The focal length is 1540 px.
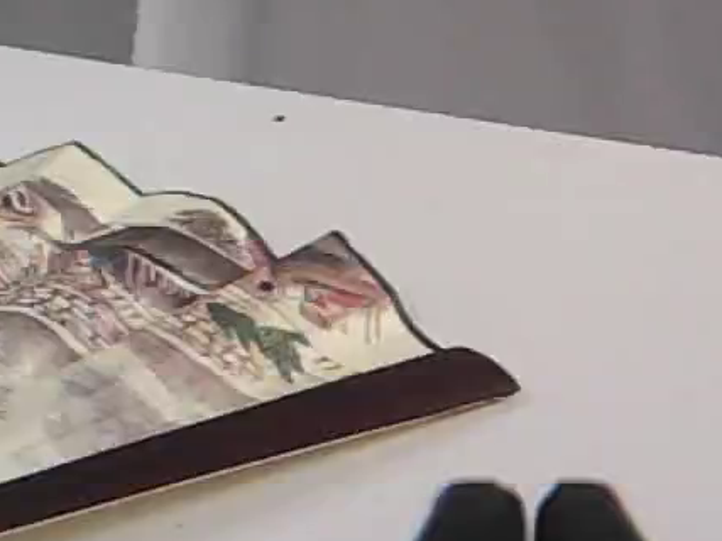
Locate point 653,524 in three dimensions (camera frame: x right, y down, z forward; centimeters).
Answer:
(8.7, 7.6, 45.4)

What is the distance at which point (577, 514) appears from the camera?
0.352ft

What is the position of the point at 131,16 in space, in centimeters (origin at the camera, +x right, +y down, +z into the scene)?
(-20.6, -23.0, 140.5)

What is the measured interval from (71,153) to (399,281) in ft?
0.44

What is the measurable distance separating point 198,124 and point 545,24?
83.2 cm

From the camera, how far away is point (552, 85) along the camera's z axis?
1.45m

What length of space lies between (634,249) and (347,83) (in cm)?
86.7

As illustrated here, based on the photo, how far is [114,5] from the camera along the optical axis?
140.0 centimetres

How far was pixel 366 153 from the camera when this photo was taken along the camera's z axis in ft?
2.12

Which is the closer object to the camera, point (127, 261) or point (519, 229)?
point (127, 261)

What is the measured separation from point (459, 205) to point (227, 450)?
199 millimetres

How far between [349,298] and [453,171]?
13.3cm

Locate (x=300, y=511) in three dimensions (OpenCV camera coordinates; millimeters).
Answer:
(-17, 68, 441)

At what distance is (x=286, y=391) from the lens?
0.48m

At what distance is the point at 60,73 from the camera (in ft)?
2.20

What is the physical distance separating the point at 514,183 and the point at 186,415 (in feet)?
0.76

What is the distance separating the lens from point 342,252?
0.54 m

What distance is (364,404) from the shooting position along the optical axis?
18.96 inches

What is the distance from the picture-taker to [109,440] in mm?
438
